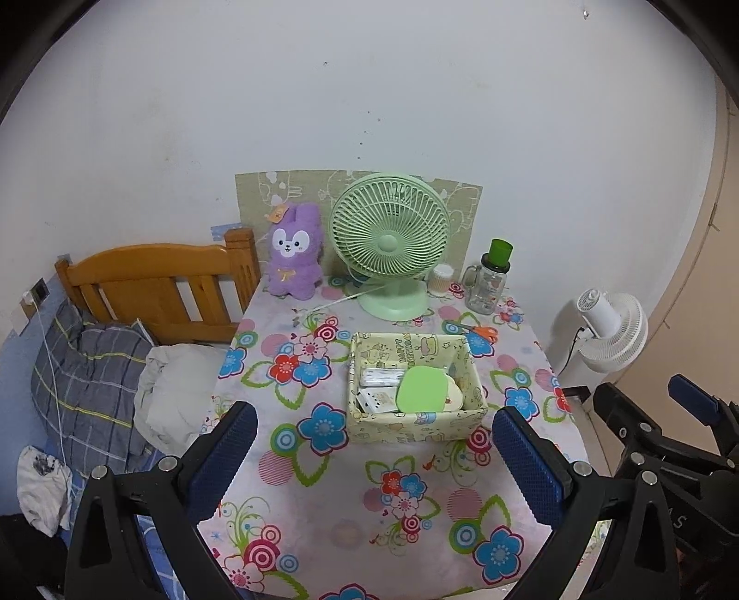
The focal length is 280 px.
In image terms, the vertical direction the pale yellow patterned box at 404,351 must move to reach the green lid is up.
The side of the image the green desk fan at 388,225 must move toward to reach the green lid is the right.
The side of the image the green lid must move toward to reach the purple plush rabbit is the left.
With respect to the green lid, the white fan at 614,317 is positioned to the right in the frame.
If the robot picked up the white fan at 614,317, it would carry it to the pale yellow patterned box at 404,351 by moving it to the left in the frame.
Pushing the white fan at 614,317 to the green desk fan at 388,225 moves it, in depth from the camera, closer
